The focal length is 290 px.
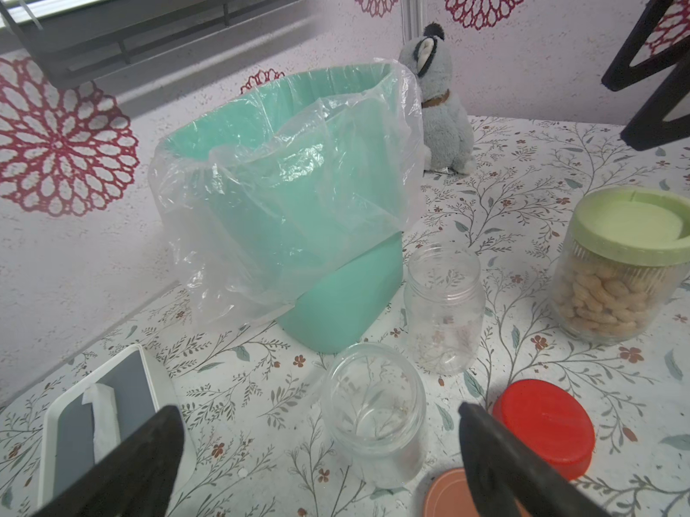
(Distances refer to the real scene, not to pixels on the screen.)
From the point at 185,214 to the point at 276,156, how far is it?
0.259ft

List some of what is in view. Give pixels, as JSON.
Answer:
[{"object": "clear liner", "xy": [292, 180]}]

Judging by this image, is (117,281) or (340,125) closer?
(340,125)

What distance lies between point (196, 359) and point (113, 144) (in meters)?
0.348

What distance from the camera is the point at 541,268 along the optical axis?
389 mm

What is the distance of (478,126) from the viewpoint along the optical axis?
0.690 meters

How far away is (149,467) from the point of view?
7.4 centimetres

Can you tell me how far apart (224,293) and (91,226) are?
0.386m

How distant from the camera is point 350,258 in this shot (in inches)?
11.11

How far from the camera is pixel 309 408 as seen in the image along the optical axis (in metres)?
0.327

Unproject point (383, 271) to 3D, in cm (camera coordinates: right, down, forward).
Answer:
(4.4, 1.4, 34.9)

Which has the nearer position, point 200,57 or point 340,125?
point 340,125

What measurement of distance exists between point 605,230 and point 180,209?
0.337m

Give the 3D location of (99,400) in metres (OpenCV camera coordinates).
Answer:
(-0.275, 0.149, 0.309)

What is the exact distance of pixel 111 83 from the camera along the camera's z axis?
0.418m

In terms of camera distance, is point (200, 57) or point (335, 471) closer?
point (335, 471)

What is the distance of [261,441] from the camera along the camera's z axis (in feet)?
1.028

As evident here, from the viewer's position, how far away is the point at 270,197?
0.191m
